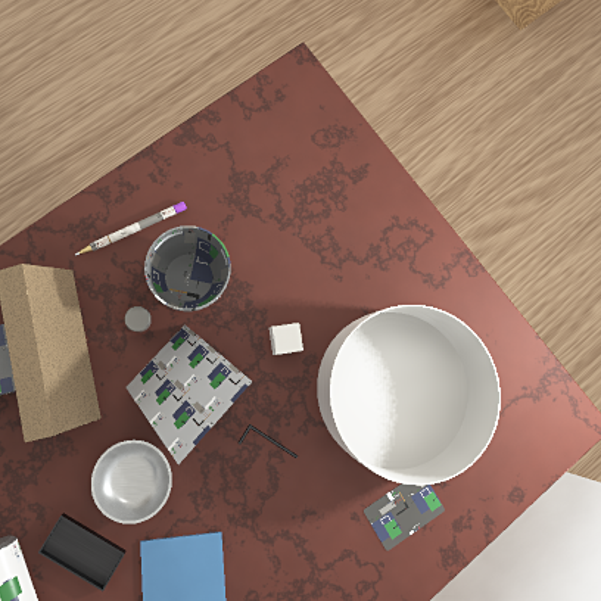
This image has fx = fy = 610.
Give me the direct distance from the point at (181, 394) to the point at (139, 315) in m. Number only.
0.12
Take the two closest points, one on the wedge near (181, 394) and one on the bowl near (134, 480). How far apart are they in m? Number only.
0.02
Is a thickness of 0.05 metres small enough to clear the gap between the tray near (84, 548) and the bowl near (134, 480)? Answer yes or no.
No.
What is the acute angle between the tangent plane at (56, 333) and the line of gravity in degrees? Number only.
19
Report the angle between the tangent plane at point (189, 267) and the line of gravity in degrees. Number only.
90
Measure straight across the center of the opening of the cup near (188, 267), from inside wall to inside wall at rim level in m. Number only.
0.09
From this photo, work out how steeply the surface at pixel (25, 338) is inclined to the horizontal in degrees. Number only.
19
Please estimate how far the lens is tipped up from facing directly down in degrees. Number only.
11
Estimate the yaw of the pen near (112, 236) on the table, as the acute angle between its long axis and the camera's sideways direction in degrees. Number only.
27
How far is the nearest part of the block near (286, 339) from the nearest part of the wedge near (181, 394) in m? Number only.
0.05
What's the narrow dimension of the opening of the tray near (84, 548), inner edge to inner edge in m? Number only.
0.04
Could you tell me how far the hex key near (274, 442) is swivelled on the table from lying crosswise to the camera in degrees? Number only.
32
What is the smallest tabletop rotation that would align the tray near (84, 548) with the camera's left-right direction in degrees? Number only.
30
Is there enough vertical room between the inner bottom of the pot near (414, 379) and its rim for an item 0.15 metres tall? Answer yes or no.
No.
